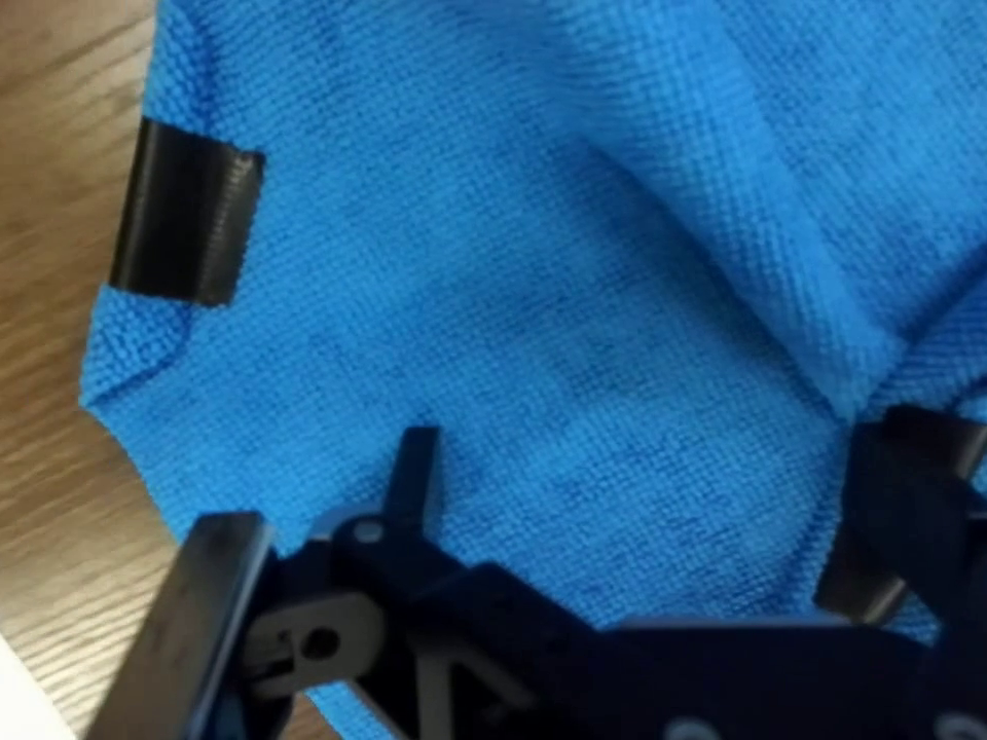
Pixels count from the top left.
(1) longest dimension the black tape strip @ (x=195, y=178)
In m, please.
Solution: 0.031 meters
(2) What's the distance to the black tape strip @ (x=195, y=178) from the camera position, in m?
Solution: 0.141 meters
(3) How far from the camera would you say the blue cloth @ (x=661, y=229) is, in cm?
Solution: 14.9 centimeters
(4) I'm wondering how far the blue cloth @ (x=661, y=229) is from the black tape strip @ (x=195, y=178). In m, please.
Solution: 0.089 meters
